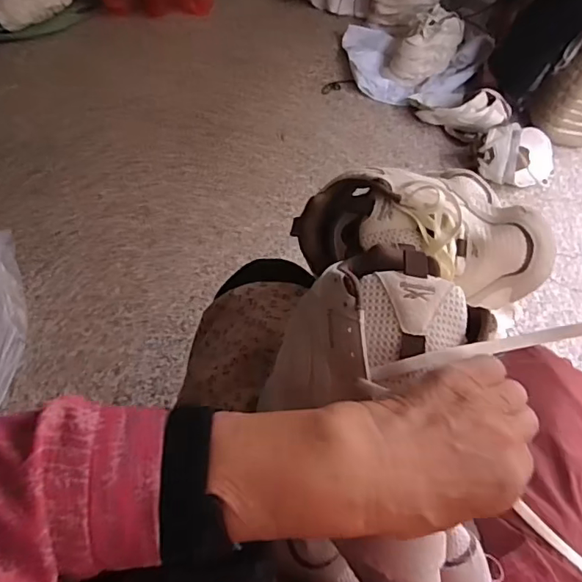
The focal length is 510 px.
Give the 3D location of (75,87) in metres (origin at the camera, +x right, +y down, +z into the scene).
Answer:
(-0.573, -0.541, 1.291)

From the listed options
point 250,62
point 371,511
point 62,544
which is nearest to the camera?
point 62,544

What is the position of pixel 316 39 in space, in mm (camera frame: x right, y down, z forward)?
(80, -797, 1558)

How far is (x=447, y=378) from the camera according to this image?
276mm

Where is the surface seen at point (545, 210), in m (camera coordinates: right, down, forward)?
(0.619, -0.201, 1.245)

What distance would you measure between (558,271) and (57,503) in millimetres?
1186

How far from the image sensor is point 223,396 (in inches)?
17.14

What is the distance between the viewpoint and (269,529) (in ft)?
0.755

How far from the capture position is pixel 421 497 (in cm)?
24.7

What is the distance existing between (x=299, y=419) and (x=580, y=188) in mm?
1360

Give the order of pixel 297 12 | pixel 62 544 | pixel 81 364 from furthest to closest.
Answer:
pixel 297 12 > pixel 81 364 > pixel 62 544

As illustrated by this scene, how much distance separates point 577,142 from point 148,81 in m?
1.208

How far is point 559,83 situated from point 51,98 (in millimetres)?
1310

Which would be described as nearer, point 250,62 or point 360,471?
point 360,471

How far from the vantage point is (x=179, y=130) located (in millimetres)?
1255

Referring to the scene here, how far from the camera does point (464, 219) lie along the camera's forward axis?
447mm

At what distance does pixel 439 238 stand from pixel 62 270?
814 mm

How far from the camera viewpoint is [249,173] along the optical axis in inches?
47.41

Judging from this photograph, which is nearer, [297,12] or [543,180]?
[543,180]

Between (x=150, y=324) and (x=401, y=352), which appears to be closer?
(x=401, y=352)

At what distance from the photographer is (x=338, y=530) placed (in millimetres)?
238

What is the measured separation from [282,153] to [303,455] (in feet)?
3.636

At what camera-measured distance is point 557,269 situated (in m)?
1.164
